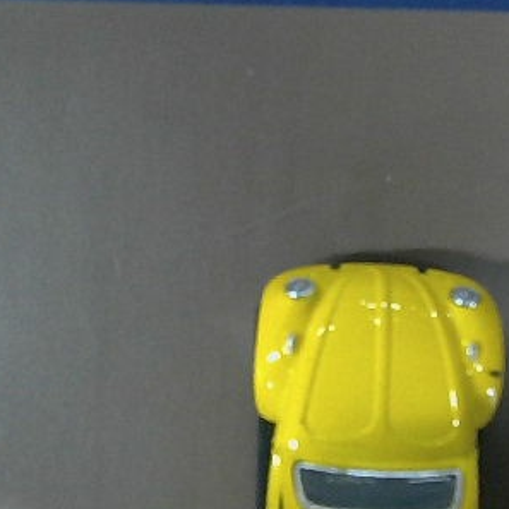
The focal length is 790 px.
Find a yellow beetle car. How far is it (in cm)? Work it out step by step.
Location: (381, 357)
Edges: (268, 482), (477, 482)
Size in pixels = 477 - 268 = 209 px
Real size ≈ 3.7 cm
Distance from the camera = focal length × real size / size in pixels = 790 × 3.7 / 209 = 14.0 cm
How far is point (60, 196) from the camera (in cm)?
17.3
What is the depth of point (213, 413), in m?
0.18
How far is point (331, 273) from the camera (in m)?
0.15
